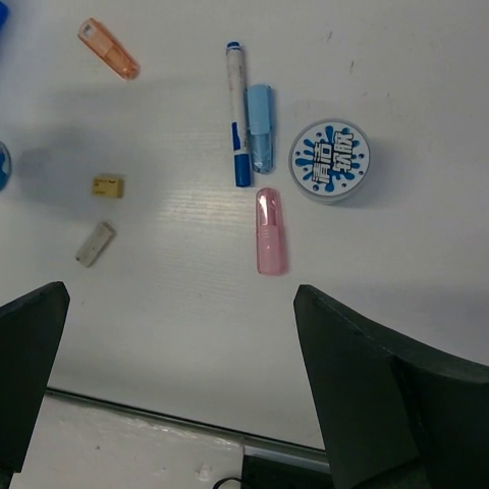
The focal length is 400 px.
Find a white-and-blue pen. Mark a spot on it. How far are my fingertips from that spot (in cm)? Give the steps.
Where the fingertips would meet: at (178, 293), depth ≈ 14.9 cm
White-and-blue pen: at (233, 50), depth ≈ 39.5 cm
Ahead = object depth − fingertip depth = 39.5 − 14.9 = 24.6 cm
Right of the fingertips ≈ 4.5 cm
Down from the fingertips ≈ -20.9 cm
Straight-line distance = √(ahead² + right² + down²) = √(24.6² + 4.5² + (-20.9)²) = 32.6 cm
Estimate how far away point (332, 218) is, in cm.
38.0
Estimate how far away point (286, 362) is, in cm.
39.8
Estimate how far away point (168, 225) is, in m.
0.434
